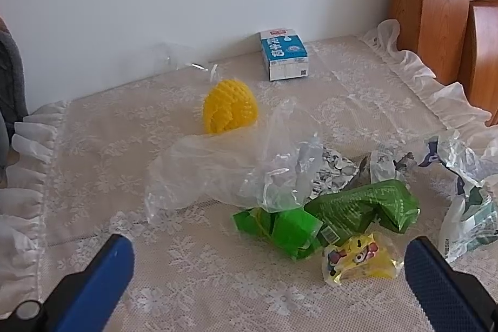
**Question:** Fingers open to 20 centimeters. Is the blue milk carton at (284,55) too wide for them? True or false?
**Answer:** false

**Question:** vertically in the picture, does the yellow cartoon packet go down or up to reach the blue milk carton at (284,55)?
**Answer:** up

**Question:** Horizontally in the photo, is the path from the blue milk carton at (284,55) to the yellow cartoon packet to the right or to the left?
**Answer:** right

